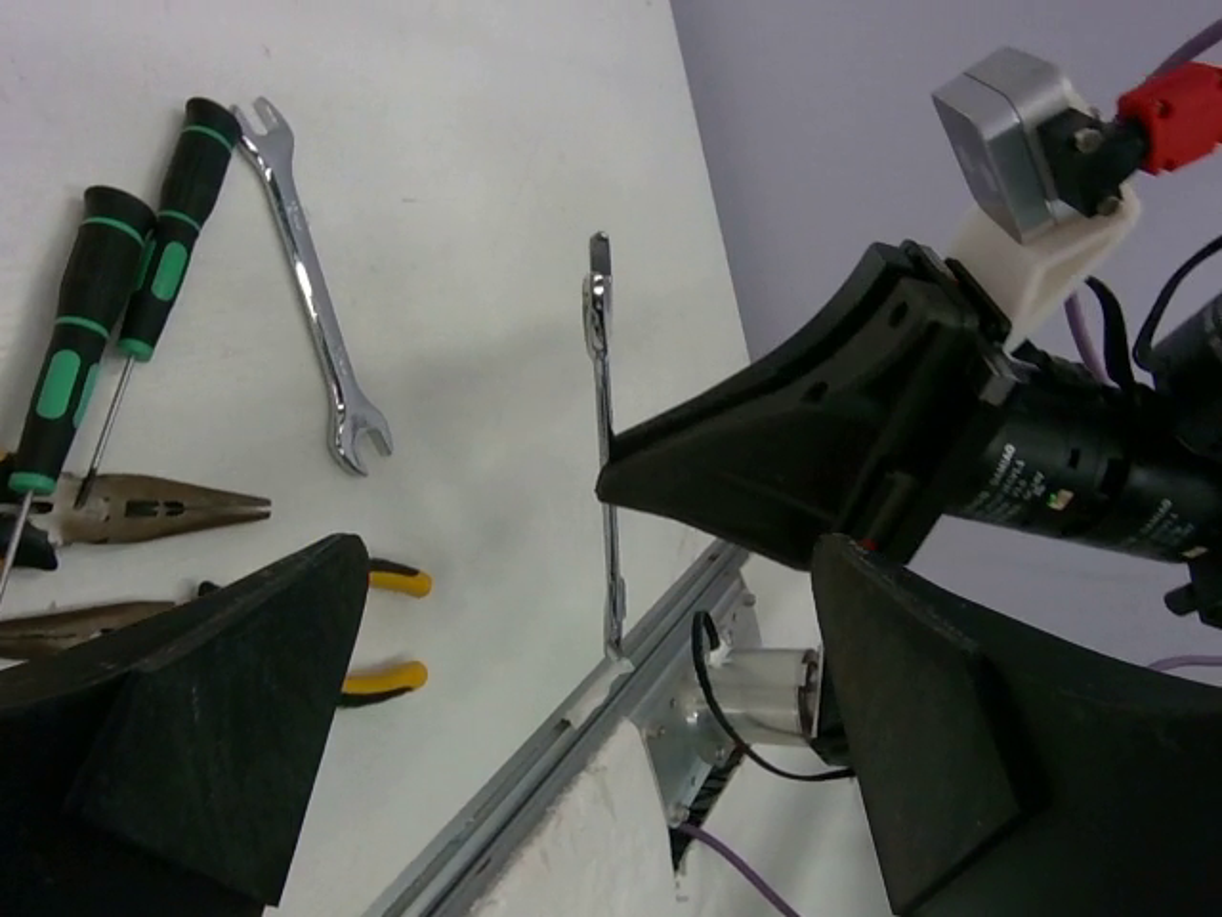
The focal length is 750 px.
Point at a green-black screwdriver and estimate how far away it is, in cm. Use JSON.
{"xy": [193, 182], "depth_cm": 24.8}
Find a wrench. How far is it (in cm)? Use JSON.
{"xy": [270, 148], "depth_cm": 28.9}
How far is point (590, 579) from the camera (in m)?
0.446
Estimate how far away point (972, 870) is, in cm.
8.5
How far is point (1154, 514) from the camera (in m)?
0.235
